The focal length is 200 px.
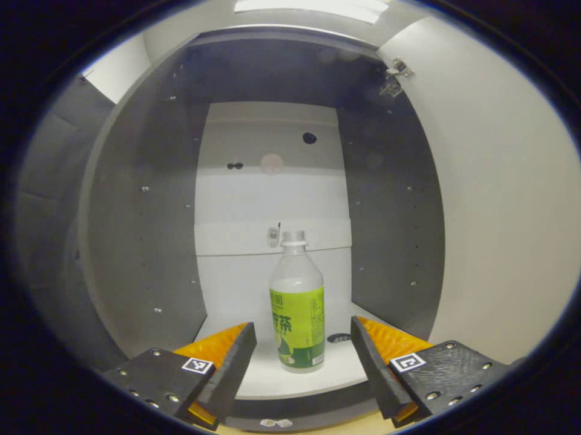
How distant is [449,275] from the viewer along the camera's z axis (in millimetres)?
164

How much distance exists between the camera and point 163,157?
0.215 meters

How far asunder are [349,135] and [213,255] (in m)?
0.441

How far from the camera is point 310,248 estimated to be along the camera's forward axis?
1.371ft

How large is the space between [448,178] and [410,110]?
13.8 centimetres

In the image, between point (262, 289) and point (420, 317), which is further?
point (262, 289)

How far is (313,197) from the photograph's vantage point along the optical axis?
43.6 centimetres

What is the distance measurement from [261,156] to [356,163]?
0.702 ft

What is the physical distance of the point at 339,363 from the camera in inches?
7.03

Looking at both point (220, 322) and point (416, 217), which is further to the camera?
point (220, 322)

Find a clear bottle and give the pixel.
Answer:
(298,301)

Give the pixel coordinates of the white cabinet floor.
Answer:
(268, 368)

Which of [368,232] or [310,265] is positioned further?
[368,232]

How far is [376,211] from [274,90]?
39.9 cm

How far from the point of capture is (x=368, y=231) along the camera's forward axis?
362 mm

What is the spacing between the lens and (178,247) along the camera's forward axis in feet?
0.910

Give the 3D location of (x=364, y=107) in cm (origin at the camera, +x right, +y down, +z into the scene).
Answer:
(15.6, -27.1, 33.0)

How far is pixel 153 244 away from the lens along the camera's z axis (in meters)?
0.191

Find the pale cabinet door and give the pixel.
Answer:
(503,199)

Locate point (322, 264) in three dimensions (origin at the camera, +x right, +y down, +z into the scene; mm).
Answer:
(71, 119, 417)
